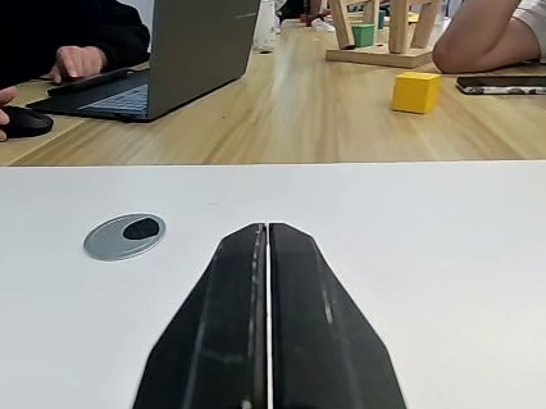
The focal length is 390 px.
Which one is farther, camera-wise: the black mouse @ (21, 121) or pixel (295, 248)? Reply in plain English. Of the black mouse @ (21, 121) and pixel (295, 248), the camera is farther from the black mouse @ (21, 121).
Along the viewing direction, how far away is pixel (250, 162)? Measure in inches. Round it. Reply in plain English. The camera sees pixel (250, 162) at a depth of 15 in.
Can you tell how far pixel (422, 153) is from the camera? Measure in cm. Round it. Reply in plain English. The depth of pixel (422, 153) is 39 cm.
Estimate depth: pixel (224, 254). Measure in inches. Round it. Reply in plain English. Pixel (224, 254) appears at a camera distance of 3 in.
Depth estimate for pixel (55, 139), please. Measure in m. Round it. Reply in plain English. From where the picture was taken, pixel (55, 139) is about 0.47 m away.
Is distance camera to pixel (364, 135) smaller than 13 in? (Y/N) N.
